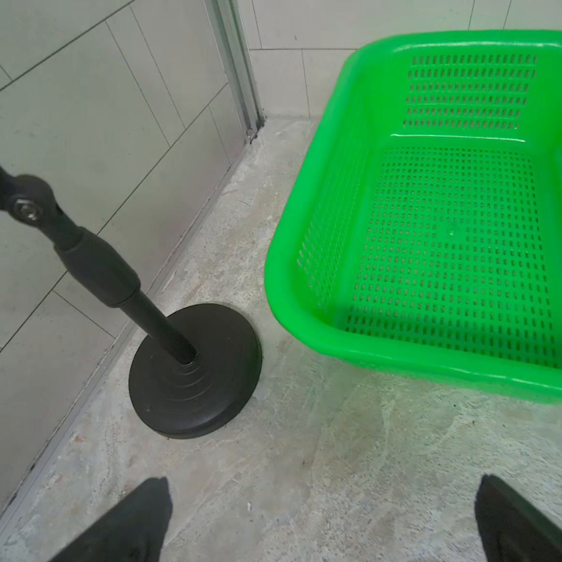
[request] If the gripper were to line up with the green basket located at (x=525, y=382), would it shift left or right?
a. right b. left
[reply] a.
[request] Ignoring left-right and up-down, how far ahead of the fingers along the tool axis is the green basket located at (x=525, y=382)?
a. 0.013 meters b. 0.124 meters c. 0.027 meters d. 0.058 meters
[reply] d.
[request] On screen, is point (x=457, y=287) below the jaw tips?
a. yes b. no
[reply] b.
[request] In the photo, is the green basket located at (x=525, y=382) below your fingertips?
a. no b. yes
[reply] a.
